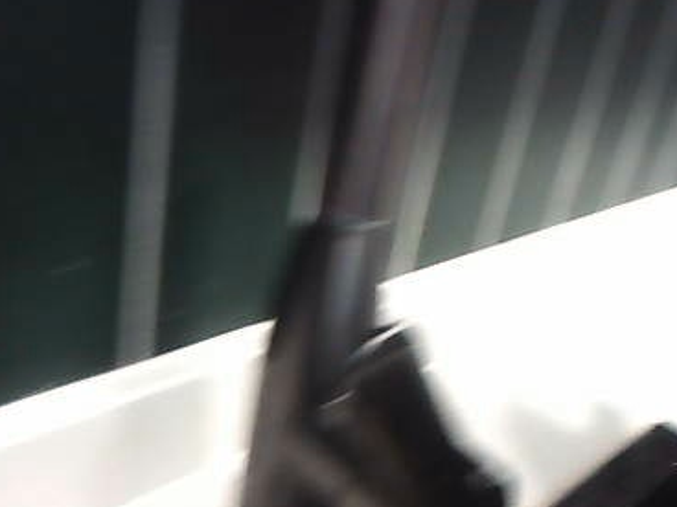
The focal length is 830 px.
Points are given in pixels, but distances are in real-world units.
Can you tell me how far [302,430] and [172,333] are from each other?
8.8cm

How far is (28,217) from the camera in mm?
254

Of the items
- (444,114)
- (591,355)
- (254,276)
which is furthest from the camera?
(591,355)

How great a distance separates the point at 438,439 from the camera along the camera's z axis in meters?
0.204

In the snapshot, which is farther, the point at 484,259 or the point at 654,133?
the point at 654,133

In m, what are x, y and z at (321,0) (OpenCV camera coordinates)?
(-0.006, -0.089, 0.304)

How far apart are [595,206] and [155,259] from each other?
1.168 ft

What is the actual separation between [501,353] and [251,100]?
250 mm

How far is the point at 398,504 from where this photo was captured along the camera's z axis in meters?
0.215

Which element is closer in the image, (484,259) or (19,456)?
(19,456)

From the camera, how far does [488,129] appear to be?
428 mm

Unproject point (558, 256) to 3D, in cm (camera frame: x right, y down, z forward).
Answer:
(13.9, 0.2, 52.5)

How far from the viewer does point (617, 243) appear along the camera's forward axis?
1.917ft

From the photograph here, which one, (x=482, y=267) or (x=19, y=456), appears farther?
(x=482, y=267)

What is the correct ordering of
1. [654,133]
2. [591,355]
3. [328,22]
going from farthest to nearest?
1. [654,133]
2. [591,355]
3. [328,22]

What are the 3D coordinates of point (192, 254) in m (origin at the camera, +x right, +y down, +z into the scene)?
(-0.053, 0.001, 0.309)

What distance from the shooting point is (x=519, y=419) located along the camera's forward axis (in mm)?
420

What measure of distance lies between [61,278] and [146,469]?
90 mm

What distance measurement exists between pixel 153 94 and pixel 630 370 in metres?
0.340

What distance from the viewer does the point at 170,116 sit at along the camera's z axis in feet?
0.905

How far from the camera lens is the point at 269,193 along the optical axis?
1.064ft

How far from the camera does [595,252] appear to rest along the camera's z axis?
1.848 feet

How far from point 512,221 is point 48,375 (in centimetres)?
29.1
